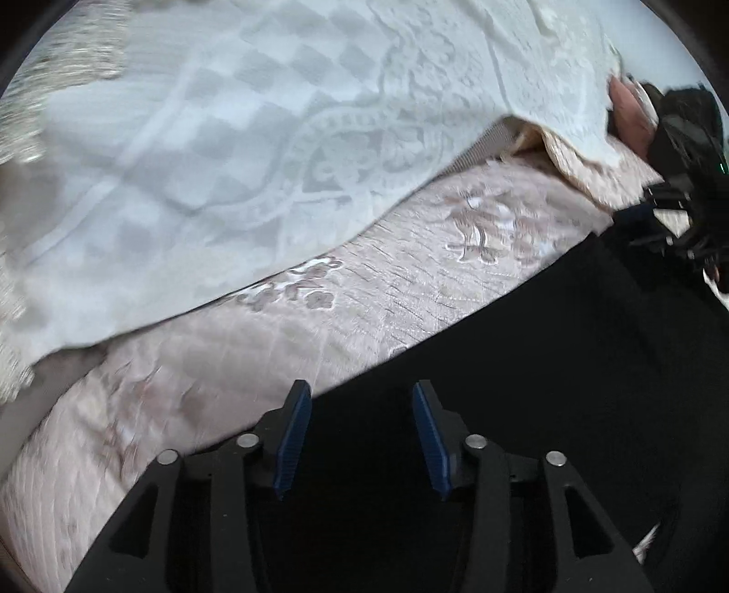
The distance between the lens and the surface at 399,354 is 152 millimetres.
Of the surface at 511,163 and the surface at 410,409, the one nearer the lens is the surface at 410,409.
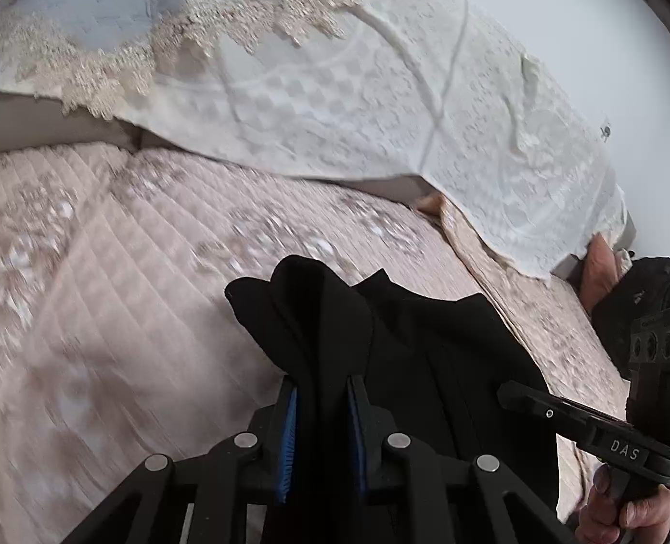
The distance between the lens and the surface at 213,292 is 225 millimetres.
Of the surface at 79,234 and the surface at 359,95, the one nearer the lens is the surface at 79,234.
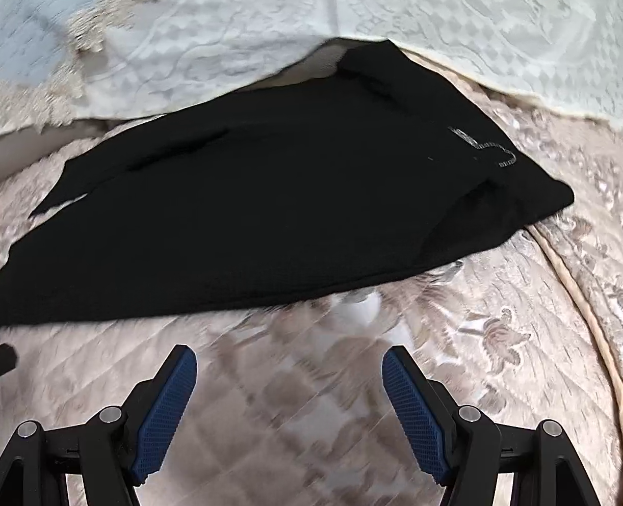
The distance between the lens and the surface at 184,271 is 179 millimetres.
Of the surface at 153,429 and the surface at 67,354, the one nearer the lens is the surface at 153,429.
